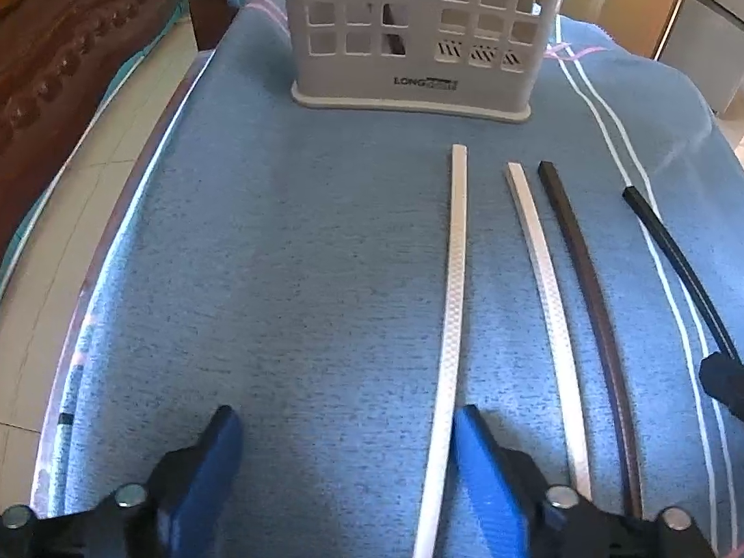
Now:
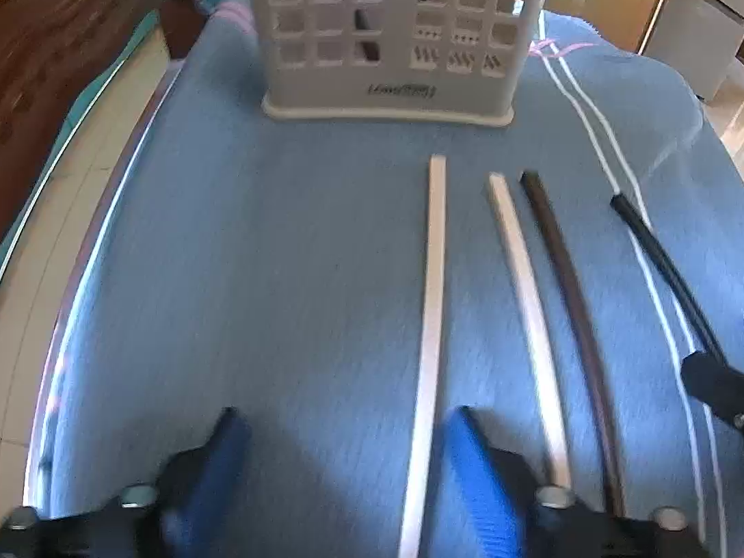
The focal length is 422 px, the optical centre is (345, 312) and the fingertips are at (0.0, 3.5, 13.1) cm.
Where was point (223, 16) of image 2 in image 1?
[254, 8]
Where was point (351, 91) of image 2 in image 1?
[377, 82]
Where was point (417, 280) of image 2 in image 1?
[439, 257]
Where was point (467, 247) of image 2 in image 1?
[487, 229]
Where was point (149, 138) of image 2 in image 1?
[180, 120]
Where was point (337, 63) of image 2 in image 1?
[365, 54]
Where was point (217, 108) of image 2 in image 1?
[246, 93]
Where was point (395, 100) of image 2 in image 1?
[419, 91]
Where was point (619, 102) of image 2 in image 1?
[630, 102]
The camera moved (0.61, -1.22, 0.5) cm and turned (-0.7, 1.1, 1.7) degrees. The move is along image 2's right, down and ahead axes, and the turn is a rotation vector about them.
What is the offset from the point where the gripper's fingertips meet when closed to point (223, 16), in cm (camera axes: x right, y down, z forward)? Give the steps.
Match in image 1: (254, 8)
Lens distortion: too large to triangulate
Estimated depth: about 20.6 cm
Right of the camera: about -7.5 cm
Down from the camera: about -18.4 cm
From the fingertips = (right, down, depth) - fingertips = (-7.5, -18.4, 20.6) - (0.0, 3.5, 13.1) = (-7.5, -21.9, 7.5) cm
Is that point where the fingertips would close? no
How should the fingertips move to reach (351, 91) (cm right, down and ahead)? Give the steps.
Match in image 1: (377, 82)
Lens distortion: too large to triangulate
Estimated depth: about 18.9 cm
Right of the camera: about 0.3 cm
Down from the camera: about -11.0 cm
From the fingertips = (right, down, depth) - fingertips = (0.3, -11.0, 18.9) - (0.0, 3.5, 13.1) = (0.3, -14.5, 5.8) cm
Is that point where the fingertips would close? no
